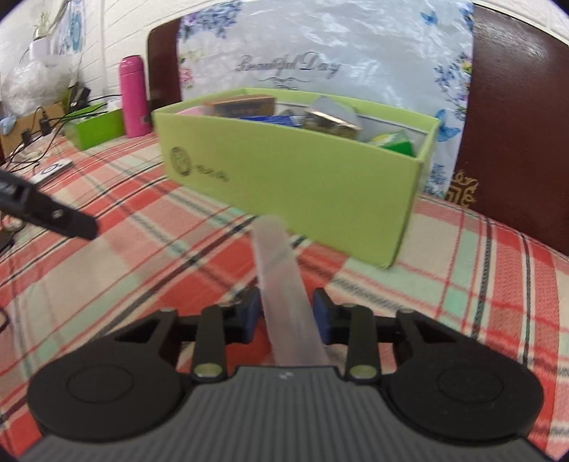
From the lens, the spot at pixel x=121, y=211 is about 251 millimeters away.
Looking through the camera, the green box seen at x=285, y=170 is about 188 millimeters away.
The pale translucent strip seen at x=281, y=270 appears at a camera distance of 147 millimeters.
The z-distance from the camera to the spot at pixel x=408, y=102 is 249 millimeters.
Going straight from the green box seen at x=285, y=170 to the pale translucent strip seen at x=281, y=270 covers 78 millimeters.
